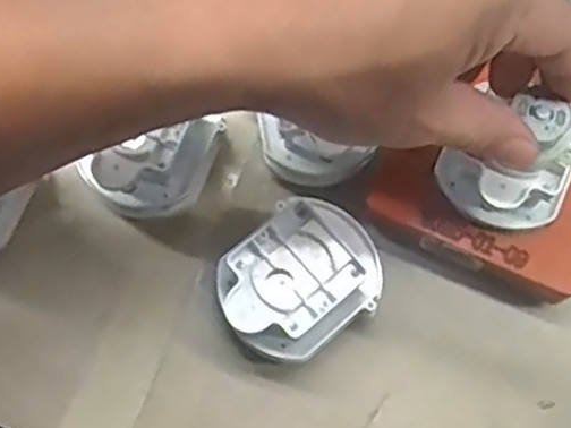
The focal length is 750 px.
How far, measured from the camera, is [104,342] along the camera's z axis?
34.9 centimetres

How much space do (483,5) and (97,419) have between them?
238mm

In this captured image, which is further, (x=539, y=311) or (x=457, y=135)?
(x=539, y=311)

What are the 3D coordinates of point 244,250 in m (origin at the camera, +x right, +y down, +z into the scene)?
(-0.017, 0.015, 0.309)

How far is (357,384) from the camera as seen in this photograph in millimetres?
340

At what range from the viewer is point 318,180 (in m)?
0.350

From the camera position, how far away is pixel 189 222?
14.52 inches

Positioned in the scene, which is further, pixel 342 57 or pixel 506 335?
pixel 506 335

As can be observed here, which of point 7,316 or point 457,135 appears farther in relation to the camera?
point 7,316

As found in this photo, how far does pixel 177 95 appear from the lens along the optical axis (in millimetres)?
229

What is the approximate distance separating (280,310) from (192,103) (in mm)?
99

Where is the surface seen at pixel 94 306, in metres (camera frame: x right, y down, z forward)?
(-0.090, 0.043, 0.354)

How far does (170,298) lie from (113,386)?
0.047 metres

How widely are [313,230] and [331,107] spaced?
0.085 meters

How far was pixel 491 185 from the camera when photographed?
308 millimetres

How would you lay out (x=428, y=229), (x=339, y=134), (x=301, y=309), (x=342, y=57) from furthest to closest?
(x=428, y=229) → (x=301, y=309) → (x=339, y=134) → (x=342, y=57)

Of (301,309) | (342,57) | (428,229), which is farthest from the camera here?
(428,229)

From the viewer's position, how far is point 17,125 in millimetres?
225

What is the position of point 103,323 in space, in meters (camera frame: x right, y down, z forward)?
(-0.085, 0.051, 0.352)

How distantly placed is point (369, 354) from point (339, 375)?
17 millimetres

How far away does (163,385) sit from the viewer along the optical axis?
0.342m

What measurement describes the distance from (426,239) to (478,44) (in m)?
0.121

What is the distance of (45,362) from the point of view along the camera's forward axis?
348 millimetres
